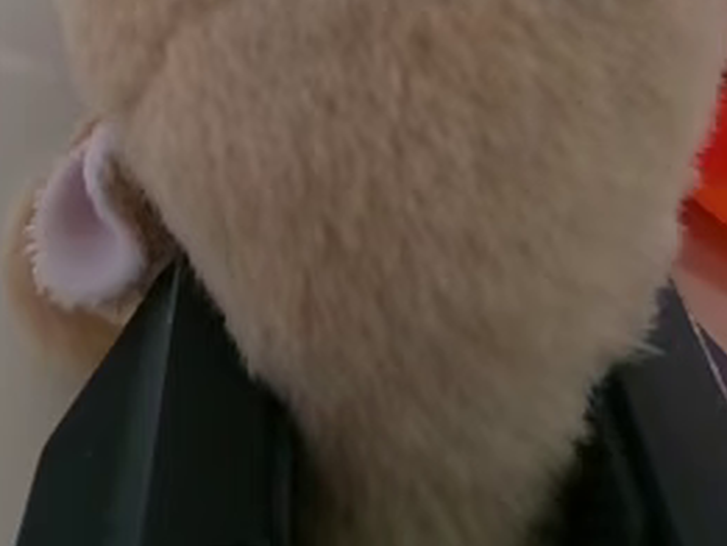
Where along the depth axis is the tan plush charm @ (399, 146), counting from the camera?
Options: 20.0cm | 13.4cm | 6.1cm | 9.0cm
6.1cm
Please tell me the depth of the surface at (463, 519) as seen from the camera.
Options: 9.7cm | 6.8cm
6.8cm
What's the depth of the surface at (93, 51) in this frame?
Options: 7.3cm | 4.4cm | 2.7cm | 12.1cm
7.3cm
What's the camera depth reading for the surface at (494, 1)?
Options: 6.2cm | 15.8cm | 9.9cm
6.2cm
Give me the range from the camera to the surface at (257, 182).
Options: 9.3cm | 4.4cm | 6.4cm | 3.0cm
6.4cm
